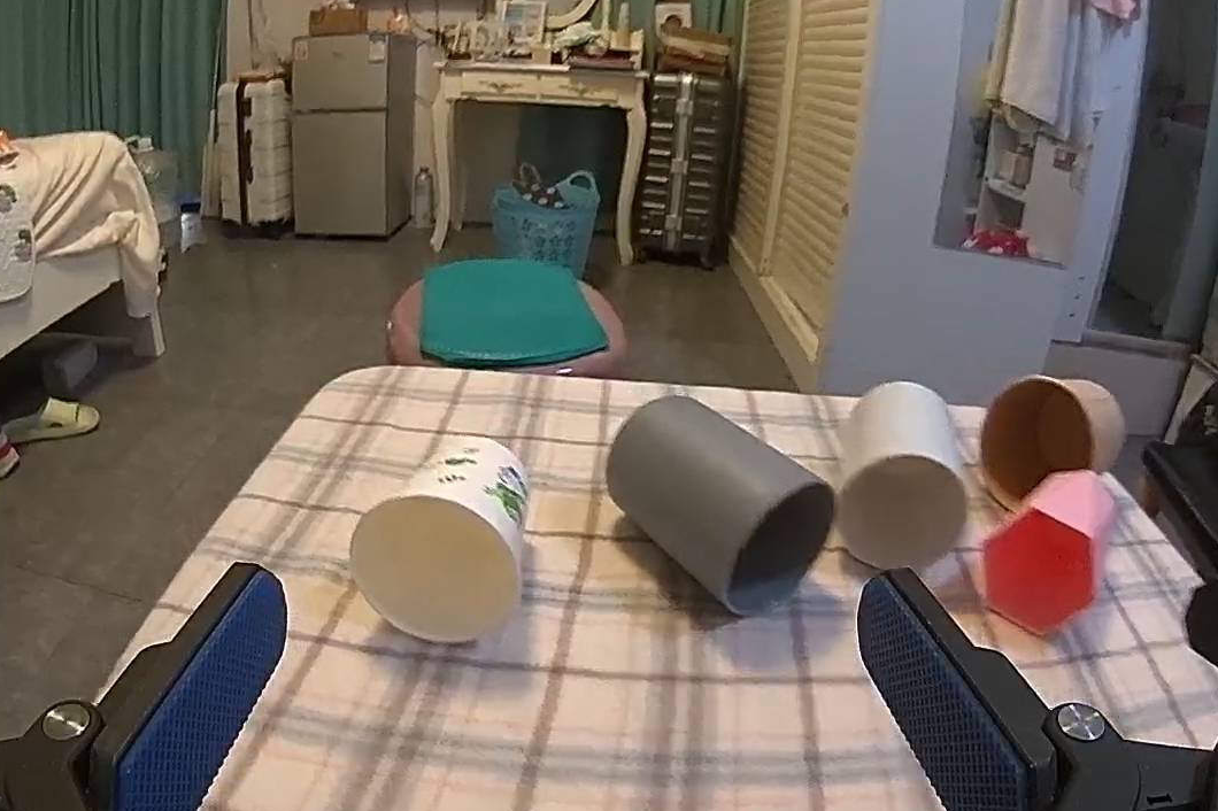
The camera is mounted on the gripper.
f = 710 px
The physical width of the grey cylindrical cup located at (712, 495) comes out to 66 mm.
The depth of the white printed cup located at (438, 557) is 270 mm.
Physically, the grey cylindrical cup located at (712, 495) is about 116 mm in length.
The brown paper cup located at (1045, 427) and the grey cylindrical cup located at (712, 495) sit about 282 mm from each other.
